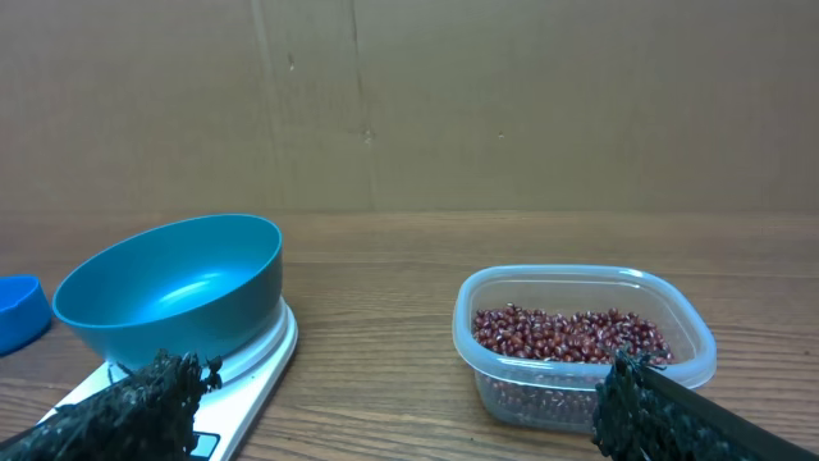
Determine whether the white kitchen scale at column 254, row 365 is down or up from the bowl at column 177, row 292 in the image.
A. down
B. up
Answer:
A
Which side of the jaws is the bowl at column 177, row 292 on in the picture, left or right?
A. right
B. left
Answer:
B
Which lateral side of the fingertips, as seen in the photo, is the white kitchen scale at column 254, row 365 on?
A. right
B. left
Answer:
B
